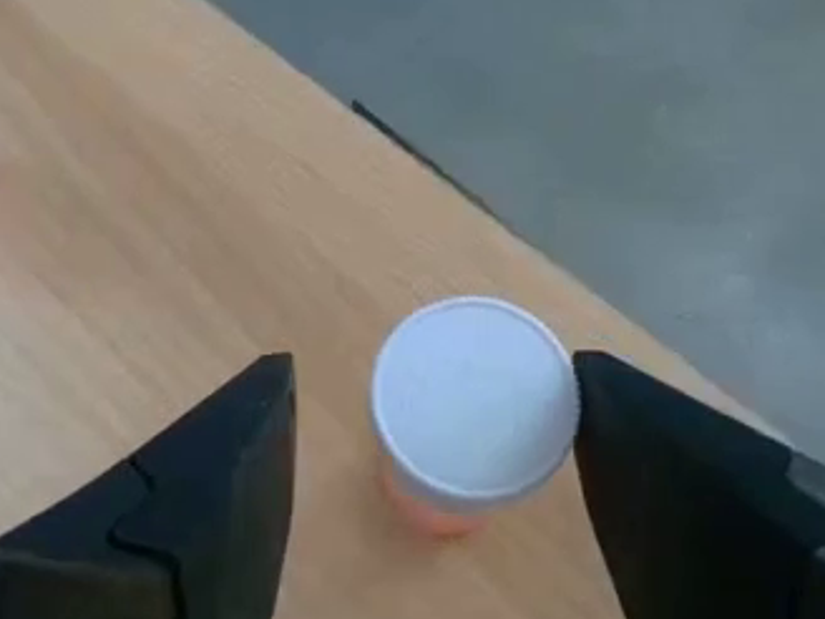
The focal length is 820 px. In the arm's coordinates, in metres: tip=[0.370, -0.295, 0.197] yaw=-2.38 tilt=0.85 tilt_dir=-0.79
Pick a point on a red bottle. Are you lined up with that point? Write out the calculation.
Red bottle: pixel (471, 411)
Spot straight below the gripper: (447, 381)
Gap right in the picture: about 0.003 m
Gap up in the picture: about -0.007 m
Picture right, in the arm's axes = (cos(yaw), sin(yaw)) = (cos(-2.38), sin(-2.38)) = (-0.724, -0.690)
Picture up, in the arm's axes = (-sin(yaw), cos(yaw)) = (0.690, -0.724)
Move = gap right * picture right + gap up * picture up = 0.003 * (-0.724, -0.690) + (-0.007) * (0.690, -0.724) = (-0.007, 0.003) m
Target = tip + move = (0.370, -0.295) + (-0.007, 0.003) = (0.363, -0.292) m
Length of the move = sqrt((-0.007)^2 + 0.003^2) = 0.008 m
Lined up (within 0.02 m)? 0.008 < 0.02, so yes
